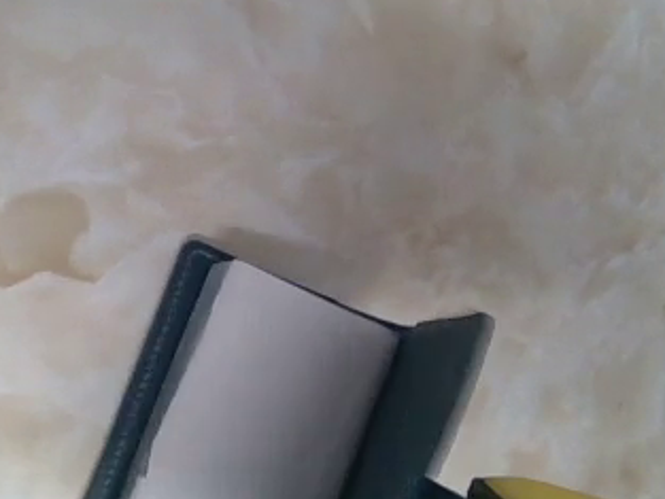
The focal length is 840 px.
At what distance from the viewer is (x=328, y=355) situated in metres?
0.255

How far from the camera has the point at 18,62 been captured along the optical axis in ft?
0.702

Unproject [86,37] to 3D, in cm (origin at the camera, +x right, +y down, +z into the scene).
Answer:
(-6.9, -6.0, 22.7)

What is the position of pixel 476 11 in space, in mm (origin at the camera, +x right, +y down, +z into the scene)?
(55, -93, 336)

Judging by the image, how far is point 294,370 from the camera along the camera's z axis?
0.826ft

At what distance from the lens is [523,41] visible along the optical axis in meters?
0.356

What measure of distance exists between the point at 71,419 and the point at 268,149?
0.105 m

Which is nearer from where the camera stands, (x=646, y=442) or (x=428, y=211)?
(x=428, y=211)

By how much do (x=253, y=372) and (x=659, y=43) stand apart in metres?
0.286

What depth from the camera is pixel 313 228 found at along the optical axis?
11.39 inches

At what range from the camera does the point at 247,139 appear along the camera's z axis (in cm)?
26.7

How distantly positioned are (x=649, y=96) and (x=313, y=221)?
21.4 centimetres

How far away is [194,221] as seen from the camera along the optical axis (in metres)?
0.256

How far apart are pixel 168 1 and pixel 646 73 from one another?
0.862 ft

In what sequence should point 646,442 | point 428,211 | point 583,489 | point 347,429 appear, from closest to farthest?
1. point 347,429
2. point 428,211
3. point 583,489
4. point 646,442

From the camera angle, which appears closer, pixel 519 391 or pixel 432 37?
pixel 432 37

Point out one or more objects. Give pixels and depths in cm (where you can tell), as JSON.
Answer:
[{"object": "card holder", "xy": [417, 436]}, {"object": "pale credit card", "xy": [258, 446], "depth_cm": 24.7}]

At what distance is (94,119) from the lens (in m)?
0.231
